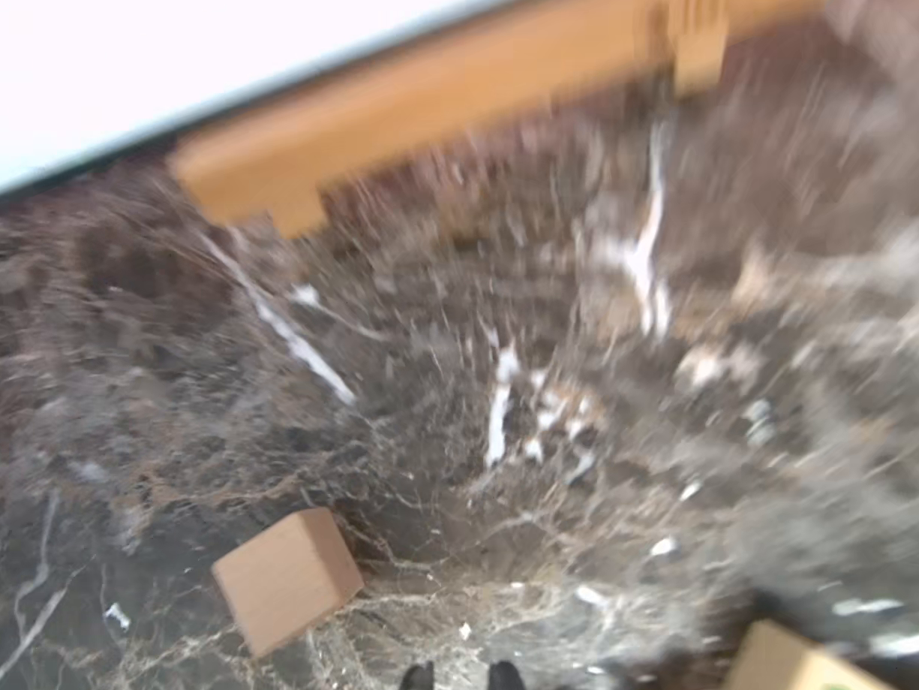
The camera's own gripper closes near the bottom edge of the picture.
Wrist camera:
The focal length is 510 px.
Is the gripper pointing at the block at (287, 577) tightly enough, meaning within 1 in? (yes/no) No
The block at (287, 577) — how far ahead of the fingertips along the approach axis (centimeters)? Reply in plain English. Only counting the approach direction, the block at (287, 577) is forward of the fingertip plane by 5 cm.
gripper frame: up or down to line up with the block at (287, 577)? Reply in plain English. For pointing at the block at (287, 577), the required vertical shift in gripper coordinates is down.
